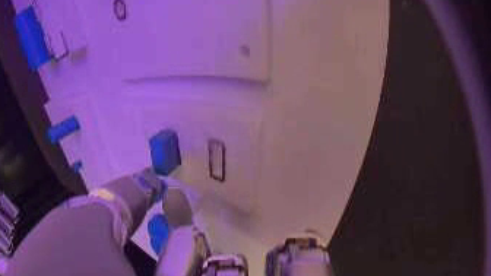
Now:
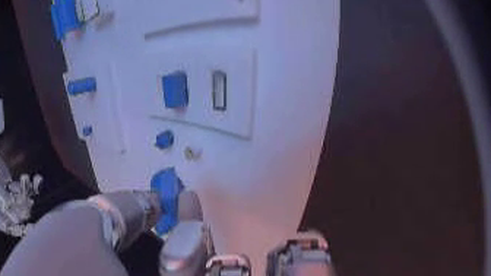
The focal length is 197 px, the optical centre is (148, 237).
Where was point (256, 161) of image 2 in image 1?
[258, 234]
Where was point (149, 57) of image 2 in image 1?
[133, 106]
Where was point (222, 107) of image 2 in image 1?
[221, 178]
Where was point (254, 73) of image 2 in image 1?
[261, 149]
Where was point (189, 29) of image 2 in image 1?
[177, 81]
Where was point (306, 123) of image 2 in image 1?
[317, 212]
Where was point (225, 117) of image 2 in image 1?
[224, 189]
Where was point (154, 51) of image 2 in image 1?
[137, 100]
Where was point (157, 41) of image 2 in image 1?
[139, 89]
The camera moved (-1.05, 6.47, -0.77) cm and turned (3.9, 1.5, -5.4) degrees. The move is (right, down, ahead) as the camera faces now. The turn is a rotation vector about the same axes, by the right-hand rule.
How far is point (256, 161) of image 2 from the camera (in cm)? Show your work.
In image 1: (258, 234)
Lens distortion: too large to triangulate
Depth by eye ≈ 14.3 cm
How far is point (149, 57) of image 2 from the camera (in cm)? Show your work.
In image 1: (133, 106)
Lens distortion: too large to triangulate
Depth by eye ≈ 16.7 cm
